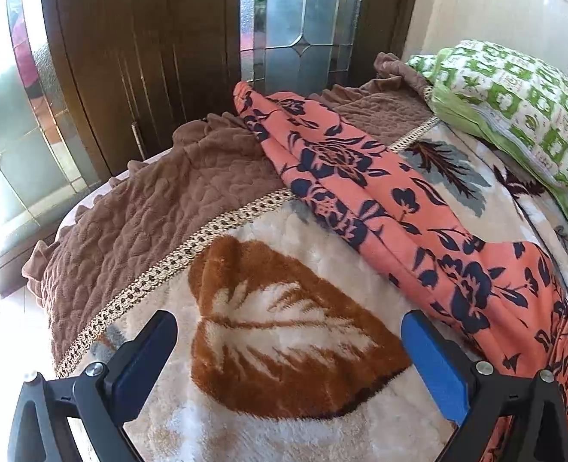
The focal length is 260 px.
How far is the leaf-print plush blanket at x=289, y=421 from where the picture was taken, in m?
0.119 meters
Quick one: depth of the brown quilted cover at x=151, y=215, in m?
0.189 meters
So how much further back is the point at x=212, y=41 than the point at x=181, y=178, then, in m?
0.243 meters
Which of the two, the point at x=203, y=23 or the point at x=512, y=257, is further from the camera?
The point at x=203, y=23
From this vantage point, how far off is the point at x=259, y=321, in m?
0.152 meters
From the camera, how far is the point at x=408, y=213, in m?
0.195 meters
depth of the point at x=441, y=322
(in m)
0.151 meters
What is the direct line distance between the point at x=408, y=213 and the point at x=212, y=41, in m?
0.550 meters
